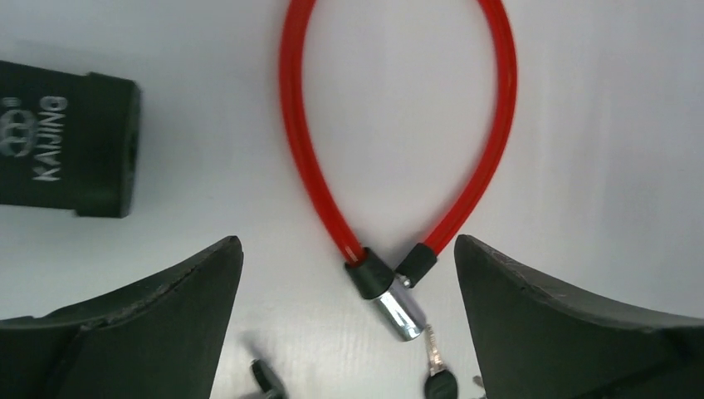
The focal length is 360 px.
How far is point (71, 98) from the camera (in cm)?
13.1
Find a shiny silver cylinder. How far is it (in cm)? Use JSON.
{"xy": [397, 307], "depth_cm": 20.5}
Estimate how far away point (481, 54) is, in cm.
25.1
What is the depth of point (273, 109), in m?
0.189
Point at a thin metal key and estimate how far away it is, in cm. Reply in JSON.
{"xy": [441, 382], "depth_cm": 24.3}
